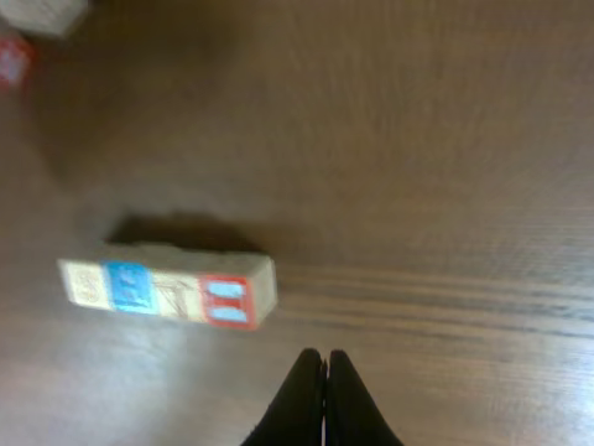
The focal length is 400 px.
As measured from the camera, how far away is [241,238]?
0.238 metres

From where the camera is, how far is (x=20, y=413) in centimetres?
36.4

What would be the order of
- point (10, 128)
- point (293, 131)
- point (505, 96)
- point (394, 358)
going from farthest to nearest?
1. point (10, 128)
2. point (394, 358)
3. point (293, 131)
4. point (505, 96)

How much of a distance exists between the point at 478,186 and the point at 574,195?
42 millimetres

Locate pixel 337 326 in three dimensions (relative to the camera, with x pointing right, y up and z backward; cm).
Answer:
(2.4, -6.1, -23.5)

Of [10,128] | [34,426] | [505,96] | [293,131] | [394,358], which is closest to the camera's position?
[505,96]

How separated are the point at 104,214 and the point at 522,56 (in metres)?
0.252

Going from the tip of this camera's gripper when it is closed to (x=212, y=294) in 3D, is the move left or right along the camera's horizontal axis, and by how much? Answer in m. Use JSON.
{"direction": "left", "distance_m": 0.051}

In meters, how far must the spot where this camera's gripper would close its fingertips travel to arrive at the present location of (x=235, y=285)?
0.124

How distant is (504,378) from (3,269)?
1.155 ft

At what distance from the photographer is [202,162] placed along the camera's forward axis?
0.232m

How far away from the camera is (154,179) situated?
246 mm

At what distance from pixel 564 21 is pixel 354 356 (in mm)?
197

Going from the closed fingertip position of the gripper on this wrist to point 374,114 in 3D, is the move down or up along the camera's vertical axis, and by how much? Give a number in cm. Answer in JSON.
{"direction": "up", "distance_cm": 8.7}

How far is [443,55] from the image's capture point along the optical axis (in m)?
0.176

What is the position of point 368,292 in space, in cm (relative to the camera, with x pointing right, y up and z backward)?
(4.0, -3.9, -22.2)

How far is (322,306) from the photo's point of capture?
9.24 inches

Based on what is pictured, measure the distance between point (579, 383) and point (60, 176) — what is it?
12.95 inches

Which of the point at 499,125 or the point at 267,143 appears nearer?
the point at 499,125

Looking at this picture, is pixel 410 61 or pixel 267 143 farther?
pixel 267 143

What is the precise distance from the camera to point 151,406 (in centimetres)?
30.8

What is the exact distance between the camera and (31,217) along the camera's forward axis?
28.8 centimetres

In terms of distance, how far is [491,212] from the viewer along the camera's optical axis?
189mm

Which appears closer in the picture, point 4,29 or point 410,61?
point 410,61

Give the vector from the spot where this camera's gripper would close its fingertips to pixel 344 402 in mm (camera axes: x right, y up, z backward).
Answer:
(2, 5, 28)

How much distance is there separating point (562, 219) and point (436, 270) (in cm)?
6.4

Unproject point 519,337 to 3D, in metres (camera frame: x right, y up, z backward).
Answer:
(0.117, -0.060, -0.202)
